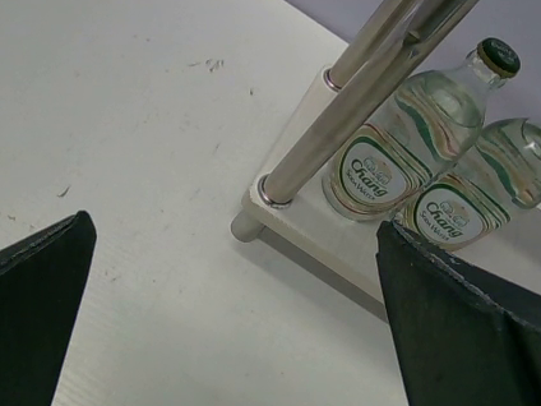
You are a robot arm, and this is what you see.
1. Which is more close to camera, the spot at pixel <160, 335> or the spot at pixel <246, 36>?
spot at pixel <160, 335>
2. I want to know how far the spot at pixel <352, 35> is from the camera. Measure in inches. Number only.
24.2
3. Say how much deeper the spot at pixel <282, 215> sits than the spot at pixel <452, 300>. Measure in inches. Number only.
11.1
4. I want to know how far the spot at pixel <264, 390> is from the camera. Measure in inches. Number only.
14.8
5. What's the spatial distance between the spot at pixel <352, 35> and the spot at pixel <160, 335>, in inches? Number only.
17.2
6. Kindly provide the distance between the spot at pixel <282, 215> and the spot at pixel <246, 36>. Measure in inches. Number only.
10.5
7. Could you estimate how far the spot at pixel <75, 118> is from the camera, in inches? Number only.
16.3
